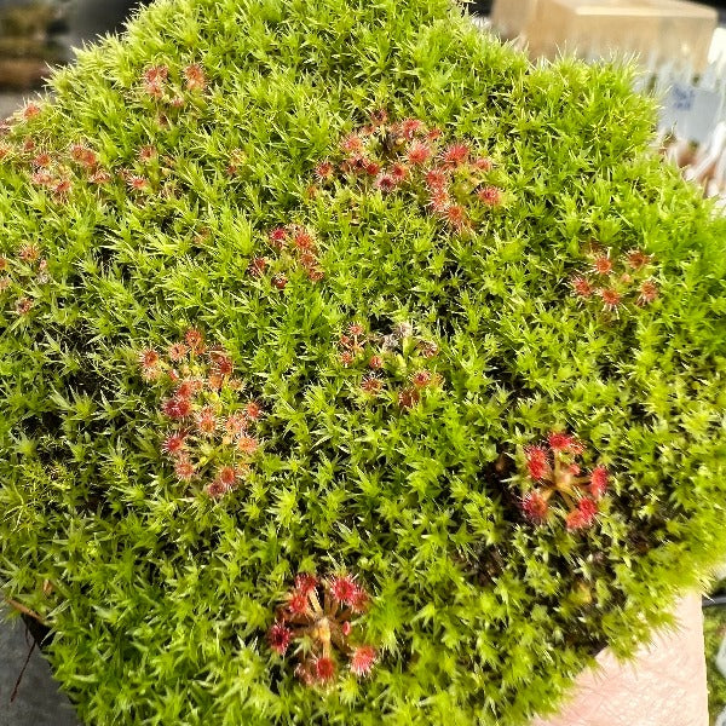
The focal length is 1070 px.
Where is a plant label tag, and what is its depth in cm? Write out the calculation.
Position in the image: (691, 111)
Edges: (666, 98), (715, 124)
Span in pixels = sqrt((715 - 666)^2 + (124 - 98)^2) = 55 px
Physical span: about 2.0 cm
Depth = focal length * physical span / span in pixels = 1070 * 2.0 / 55 = 38.9 cm
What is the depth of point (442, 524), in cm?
28.0
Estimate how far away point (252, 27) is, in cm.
33.5
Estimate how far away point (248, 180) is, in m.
0.32
